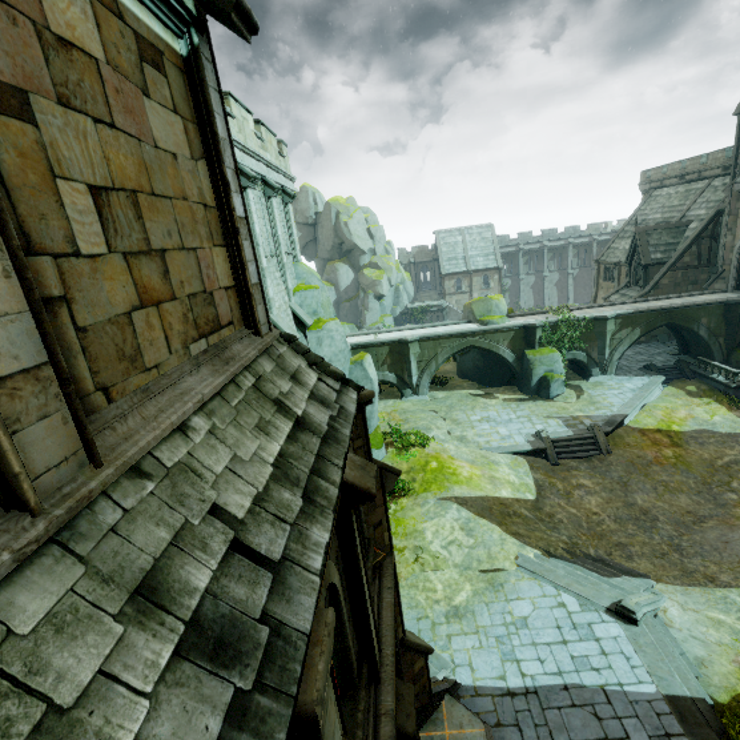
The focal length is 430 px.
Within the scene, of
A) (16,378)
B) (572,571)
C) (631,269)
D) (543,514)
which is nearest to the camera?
(16,378)

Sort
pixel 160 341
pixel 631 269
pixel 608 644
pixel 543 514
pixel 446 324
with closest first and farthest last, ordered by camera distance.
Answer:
1. pixel 160 341
2. pixel 608 644
3. pixel 543 514
4. pixel 446 324
5. pixel 631 269

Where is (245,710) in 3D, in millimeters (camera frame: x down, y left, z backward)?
(1865, 680, -2281)

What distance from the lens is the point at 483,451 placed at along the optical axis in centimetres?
2352

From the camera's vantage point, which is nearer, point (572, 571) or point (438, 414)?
point (572, 571)

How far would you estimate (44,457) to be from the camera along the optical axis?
244 cm

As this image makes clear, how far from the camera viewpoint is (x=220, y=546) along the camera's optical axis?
3034 millimetres

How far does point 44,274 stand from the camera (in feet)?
9.27

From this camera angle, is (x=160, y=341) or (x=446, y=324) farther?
(x=446, y=324)

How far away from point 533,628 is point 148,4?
16.1 meters

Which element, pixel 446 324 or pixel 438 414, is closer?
pixel 438 414

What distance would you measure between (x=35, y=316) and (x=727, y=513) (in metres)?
24.7

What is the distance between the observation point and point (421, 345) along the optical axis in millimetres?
32081

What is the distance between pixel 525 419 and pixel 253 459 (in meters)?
25.6

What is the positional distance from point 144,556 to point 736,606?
18.4 metres

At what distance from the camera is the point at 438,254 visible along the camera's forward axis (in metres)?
62.7

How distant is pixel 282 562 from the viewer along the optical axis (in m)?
3.32

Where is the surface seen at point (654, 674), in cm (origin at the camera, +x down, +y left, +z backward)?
(826, -771, -1095)

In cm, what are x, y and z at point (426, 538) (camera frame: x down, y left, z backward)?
(683, -230, -1688)

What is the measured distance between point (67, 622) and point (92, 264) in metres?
2.42

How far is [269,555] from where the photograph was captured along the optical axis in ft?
10.8

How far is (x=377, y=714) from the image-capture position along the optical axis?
222 inches

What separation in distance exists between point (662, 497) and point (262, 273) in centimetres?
2061
